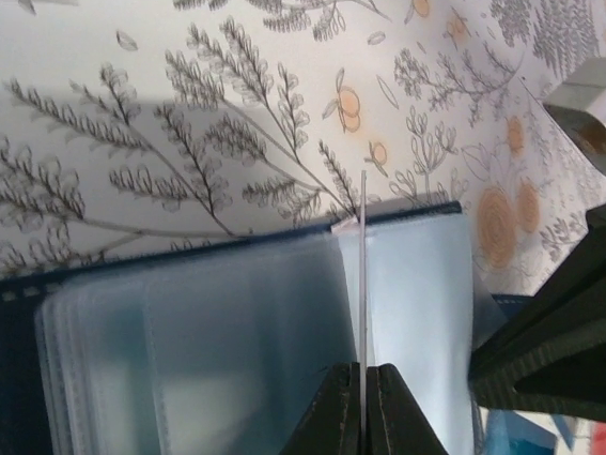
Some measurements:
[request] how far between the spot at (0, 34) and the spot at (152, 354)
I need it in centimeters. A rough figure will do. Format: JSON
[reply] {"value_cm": 6}
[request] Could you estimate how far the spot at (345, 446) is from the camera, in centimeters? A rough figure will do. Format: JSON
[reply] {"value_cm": 6}
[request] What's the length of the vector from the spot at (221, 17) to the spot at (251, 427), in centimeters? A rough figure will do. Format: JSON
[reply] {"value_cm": 10}
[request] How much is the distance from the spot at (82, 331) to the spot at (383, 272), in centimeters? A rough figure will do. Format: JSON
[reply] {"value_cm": 8}
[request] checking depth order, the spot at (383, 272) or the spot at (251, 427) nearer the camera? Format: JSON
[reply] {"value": "spot at (251, 427)"}
